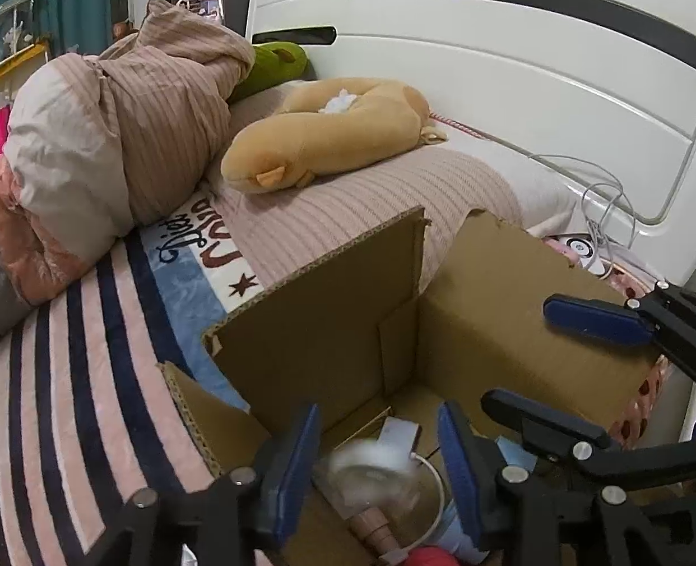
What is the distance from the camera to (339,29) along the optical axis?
2.315ft

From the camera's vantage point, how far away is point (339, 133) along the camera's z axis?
0.41 meters

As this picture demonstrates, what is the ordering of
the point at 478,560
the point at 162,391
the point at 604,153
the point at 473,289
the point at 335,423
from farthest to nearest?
the point at 604,153 → the point at 162,391 → the point at 335,423 → the point at 473,289 → the point at 478,560

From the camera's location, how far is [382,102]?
18.41 inches

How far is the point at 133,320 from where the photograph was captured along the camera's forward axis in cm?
38.0

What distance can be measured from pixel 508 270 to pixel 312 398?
14.6 cm

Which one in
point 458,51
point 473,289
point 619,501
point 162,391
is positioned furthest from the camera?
point 458,51

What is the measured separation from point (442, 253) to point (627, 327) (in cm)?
20.9

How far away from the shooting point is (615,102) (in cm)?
33.4

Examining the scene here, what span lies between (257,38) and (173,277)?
106.7cm

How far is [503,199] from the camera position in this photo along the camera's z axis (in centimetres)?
35.5

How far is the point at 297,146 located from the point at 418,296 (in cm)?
26.4

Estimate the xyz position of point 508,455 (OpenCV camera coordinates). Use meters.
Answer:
(0.091, 0.097, 0.162)

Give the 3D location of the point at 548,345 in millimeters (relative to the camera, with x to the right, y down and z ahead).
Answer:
(111, 33, 166)

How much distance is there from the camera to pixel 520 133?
486 millimetres

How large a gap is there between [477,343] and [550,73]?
1.582ft

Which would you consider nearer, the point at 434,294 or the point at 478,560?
the point at 478,560

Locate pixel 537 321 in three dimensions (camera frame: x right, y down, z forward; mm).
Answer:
(106, 20, 171)

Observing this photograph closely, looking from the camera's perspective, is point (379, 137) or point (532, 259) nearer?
point (532, 259)

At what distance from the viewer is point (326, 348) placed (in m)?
0.19

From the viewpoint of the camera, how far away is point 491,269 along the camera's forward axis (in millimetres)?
194

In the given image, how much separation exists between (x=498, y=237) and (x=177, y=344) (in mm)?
337

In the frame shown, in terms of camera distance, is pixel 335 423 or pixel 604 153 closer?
pixel 335 423
